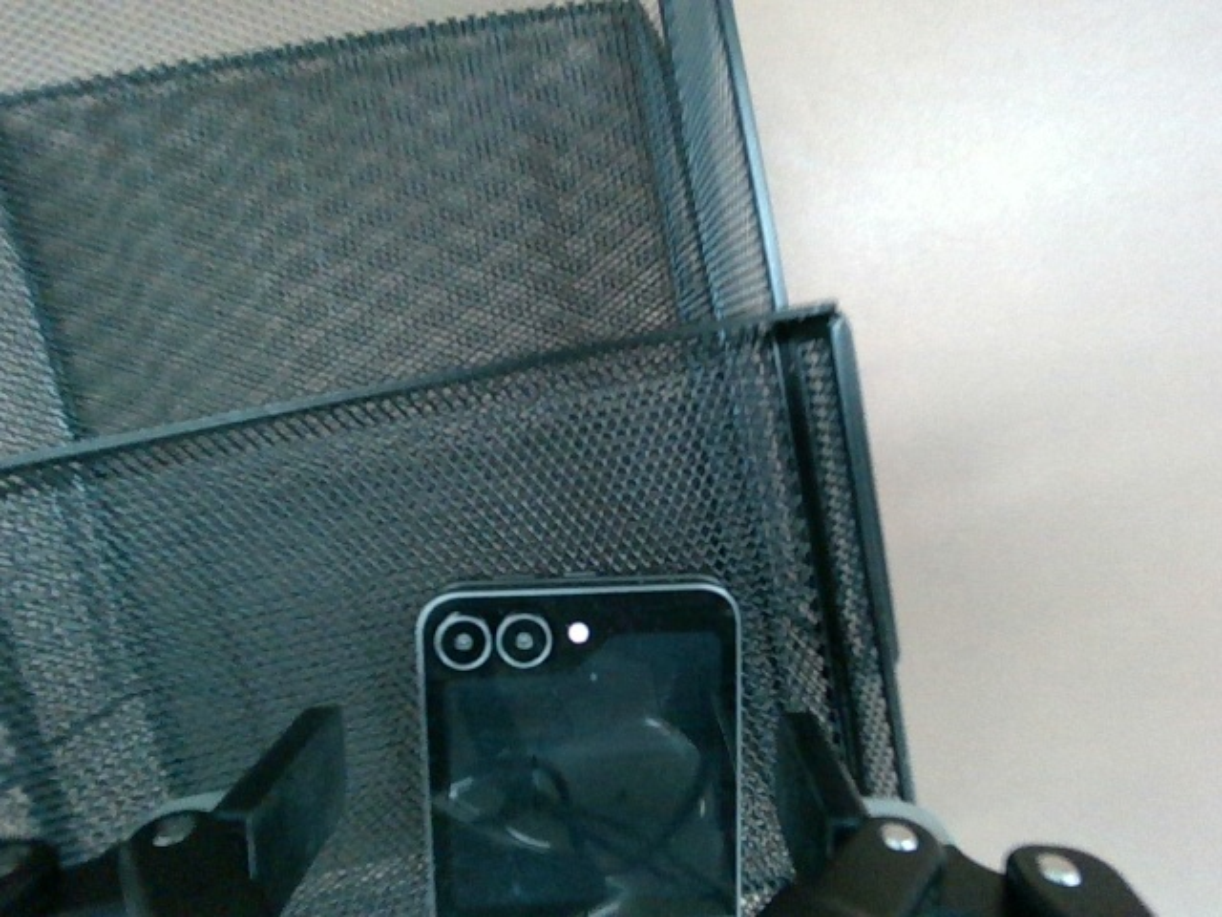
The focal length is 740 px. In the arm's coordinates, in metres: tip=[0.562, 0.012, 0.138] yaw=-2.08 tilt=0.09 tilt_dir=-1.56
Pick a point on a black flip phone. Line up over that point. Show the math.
Black flip phone: at (579, 755)
Going straight down, the gripper lands at: (566, 724)
Offset right in the picture ≈ 0.003 m
Offset up in the picture ≈ -0.007 m
Picture right, in the arm's axes = (cos(yaw), sin(yaw)) = (cos(-2.08), sin(-2.08)) = (-0.487, -0.873)
Picture up, in the arm's axes = (-sin(yaw), cos(yaw)) = (0.873, -0.487)
Move = offset right × picture right + offset up × picture up = 0.003 × (-0.487, -0.873) + (-0.007) × (0.873, -0.487) = (-0.008, 0.001) m
Target = tip + move = (0.562, 0.012) + (-0.008, 0.001) = (0.554, 0.013) m
Distance to move = √((-0.008)² + 0.001²) = 0.008 m
Lined up before the move (within 0.02 m)? 0.008 < 0.02, so yes
